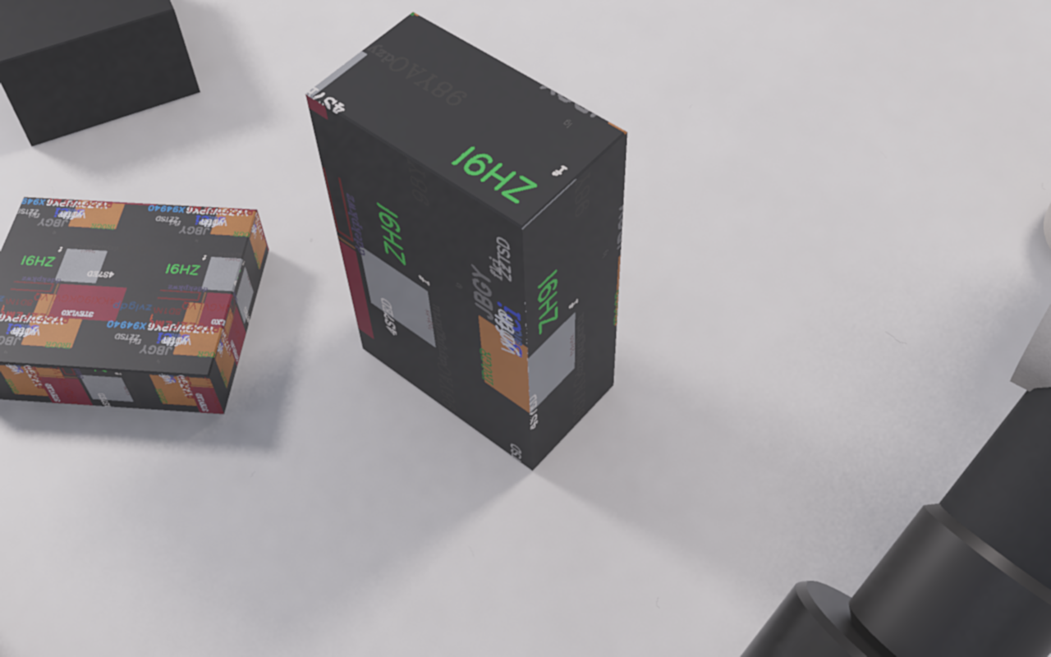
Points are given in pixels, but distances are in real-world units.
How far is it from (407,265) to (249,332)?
13.8cm

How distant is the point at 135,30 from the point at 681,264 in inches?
12.21

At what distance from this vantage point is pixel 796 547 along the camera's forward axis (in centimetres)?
54.0

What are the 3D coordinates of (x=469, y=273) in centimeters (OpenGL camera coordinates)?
(-2.1, 2.1, -47.9)

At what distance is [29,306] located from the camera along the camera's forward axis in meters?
0.586

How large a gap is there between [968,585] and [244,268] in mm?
382

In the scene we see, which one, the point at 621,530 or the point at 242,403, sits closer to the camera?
the point at 621,530

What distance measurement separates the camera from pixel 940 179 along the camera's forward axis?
66.1 centimetres

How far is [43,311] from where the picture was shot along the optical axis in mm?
584

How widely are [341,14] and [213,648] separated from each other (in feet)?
1.287

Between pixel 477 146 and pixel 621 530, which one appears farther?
pixel 621 530

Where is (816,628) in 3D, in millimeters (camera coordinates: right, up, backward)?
(77, -80, -336)

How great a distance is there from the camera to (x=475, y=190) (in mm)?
440

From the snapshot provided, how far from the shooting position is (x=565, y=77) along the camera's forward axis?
71.3 cm

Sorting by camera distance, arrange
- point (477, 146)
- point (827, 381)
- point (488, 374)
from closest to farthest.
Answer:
point (477, 146) < point (488, 374) < point (827, 381)

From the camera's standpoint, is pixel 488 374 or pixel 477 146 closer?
pixel 477 146

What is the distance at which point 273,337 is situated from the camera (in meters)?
0.612

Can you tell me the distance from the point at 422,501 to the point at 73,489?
0.157 meters

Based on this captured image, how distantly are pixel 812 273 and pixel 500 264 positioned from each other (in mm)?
227

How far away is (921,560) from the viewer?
33.8 cm

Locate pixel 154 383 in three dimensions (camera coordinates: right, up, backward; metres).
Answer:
(-0.167, -0.025, -0.570)

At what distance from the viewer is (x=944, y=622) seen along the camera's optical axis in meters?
0.329

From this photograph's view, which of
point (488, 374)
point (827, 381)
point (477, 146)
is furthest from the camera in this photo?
point (827, 381)
